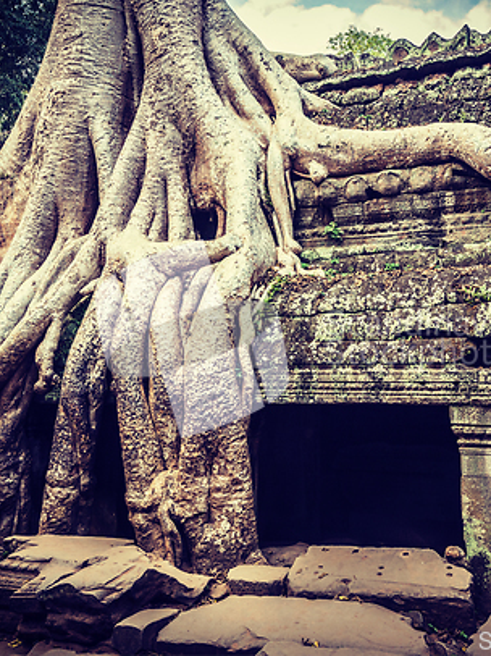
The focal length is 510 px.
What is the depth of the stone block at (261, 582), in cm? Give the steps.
Endpoints: (226, 579), (286, 580)
Physical span ≈ 36.6 cm
Span in the image = √((286 − 226)² + (580 − 579)²) = 60 px
Distance = focal length × physical span ÷ span in the image = 510 × 36.6 ÷ 60 = 311.1 cm
